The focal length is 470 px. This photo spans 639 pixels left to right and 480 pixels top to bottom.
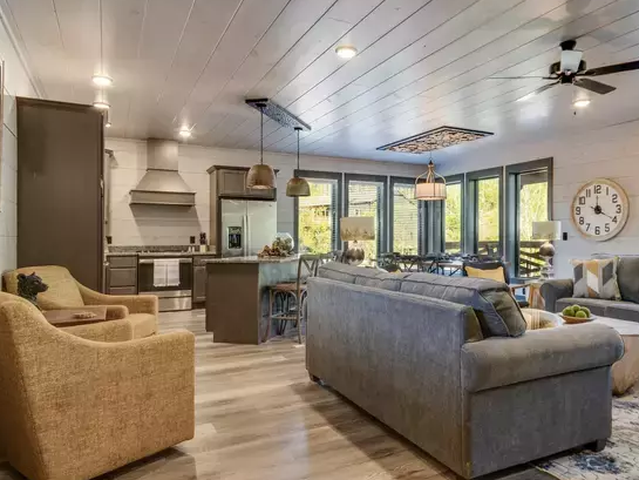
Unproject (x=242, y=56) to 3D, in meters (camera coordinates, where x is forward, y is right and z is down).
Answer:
(3.72, -0.59, -1.43)

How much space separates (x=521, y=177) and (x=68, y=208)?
20.4 ft

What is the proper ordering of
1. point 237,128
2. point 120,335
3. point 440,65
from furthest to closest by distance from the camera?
point 237,128 > point 440,65 > point 120,335

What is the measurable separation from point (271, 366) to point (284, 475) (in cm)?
193

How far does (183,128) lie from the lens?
6442 mm

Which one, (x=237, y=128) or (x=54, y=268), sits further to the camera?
(x=237, y=128)

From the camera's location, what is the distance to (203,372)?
409 centimetres

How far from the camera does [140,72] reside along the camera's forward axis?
420 cm

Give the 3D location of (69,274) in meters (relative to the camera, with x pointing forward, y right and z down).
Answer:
(3.93, -1.95, 0.26)

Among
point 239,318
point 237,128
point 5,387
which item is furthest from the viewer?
point 237,128

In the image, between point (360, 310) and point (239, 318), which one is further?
point (239, 318)

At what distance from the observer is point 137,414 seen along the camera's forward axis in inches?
93.1

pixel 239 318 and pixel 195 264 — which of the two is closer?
pixel 239 318

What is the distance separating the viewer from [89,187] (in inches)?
160

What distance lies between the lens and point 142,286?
6914mm

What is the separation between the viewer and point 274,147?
7607 millimetres

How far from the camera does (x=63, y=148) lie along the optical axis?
3.99 metres

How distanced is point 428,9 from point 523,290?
525cm

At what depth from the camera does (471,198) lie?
8.21 m

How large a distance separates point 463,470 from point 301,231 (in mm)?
6642

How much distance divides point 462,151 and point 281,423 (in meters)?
6.29

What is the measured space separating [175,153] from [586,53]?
5.77 m

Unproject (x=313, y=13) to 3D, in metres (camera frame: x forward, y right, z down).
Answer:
(2.95, -0.03, -1.42)
